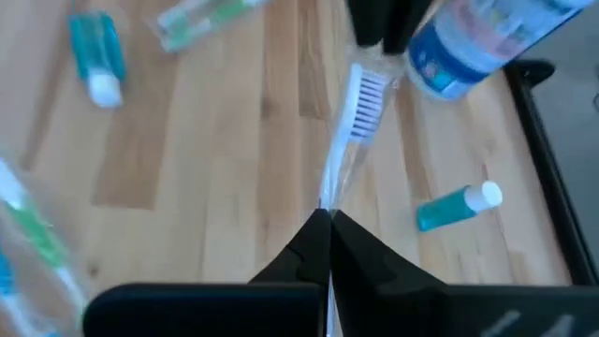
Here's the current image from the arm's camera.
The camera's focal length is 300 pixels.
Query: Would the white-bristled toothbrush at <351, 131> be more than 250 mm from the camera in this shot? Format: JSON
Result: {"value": false}
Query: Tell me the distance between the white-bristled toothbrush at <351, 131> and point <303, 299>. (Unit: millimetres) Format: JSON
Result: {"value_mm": 95}
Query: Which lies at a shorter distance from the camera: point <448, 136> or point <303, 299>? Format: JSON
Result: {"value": "point <303, 299>"}
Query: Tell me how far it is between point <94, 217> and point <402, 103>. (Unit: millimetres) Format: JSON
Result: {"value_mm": 361}
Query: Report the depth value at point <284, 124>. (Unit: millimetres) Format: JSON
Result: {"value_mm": 328}
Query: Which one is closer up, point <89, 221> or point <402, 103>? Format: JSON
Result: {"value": "point <89, 221>"}
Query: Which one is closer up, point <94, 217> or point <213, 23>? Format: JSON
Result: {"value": "point <94, 217>"}
